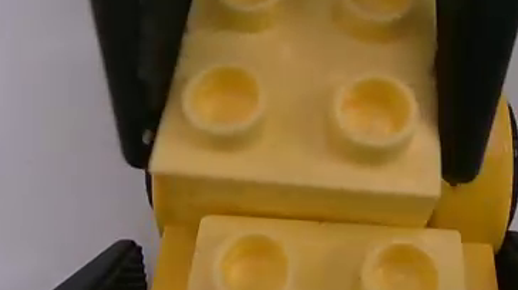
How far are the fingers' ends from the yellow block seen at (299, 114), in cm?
4.1
